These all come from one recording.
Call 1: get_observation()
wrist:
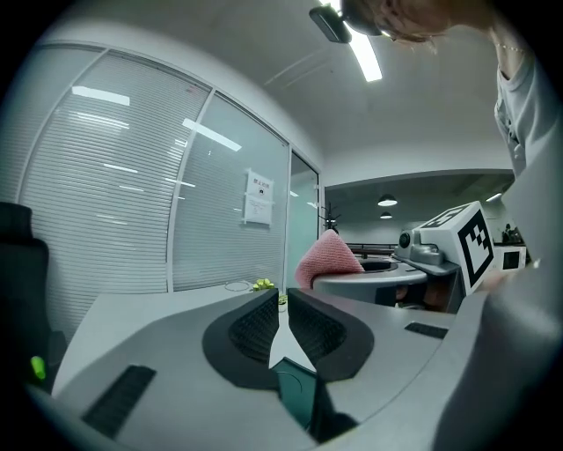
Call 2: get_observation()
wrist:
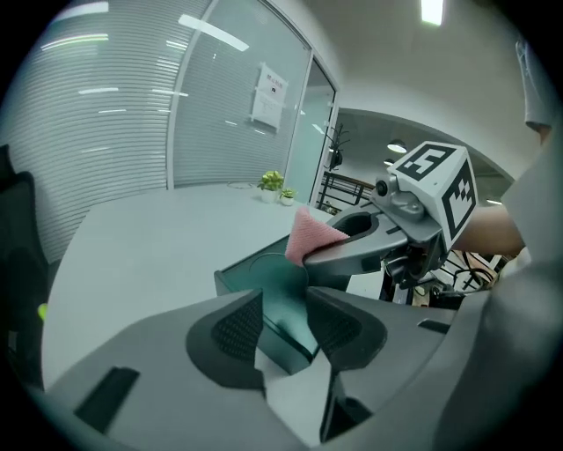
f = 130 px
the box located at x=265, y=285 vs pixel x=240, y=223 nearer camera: The box located at x=265, y=285
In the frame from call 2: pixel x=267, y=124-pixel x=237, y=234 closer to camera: Pixel x=237, y=234
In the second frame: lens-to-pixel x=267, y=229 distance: 1.3 feet
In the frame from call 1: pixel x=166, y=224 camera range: 2.0 feet
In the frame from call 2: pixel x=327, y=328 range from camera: 0.3 feet
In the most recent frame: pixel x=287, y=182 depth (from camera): 4.7 feet
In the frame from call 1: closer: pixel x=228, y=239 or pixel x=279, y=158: Pixel x=228, y=239
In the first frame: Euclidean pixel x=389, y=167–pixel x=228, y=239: 7.9 feet
